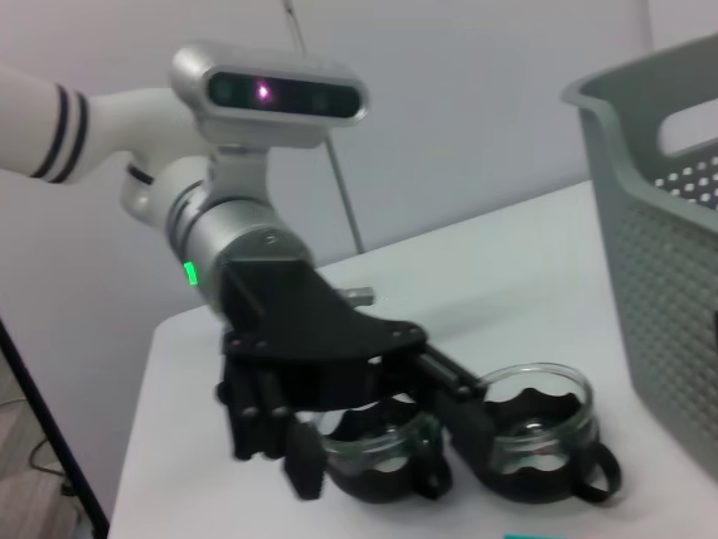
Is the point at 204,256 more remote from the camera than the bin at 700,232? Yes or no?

Yes

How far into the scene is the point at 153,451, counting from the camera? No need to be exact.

Roughly 58 centimetres.

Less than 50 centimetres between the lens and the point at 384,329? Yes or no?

Yes

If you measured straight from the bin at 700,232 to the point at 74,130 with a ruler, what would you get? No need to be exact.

The distance is about 33 centimetres.

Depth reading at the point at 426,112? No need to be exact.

The depth is 79 centimetres.

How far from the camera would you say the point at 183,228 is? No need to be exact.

The point at 183,228 sits about 41 centimetres away.

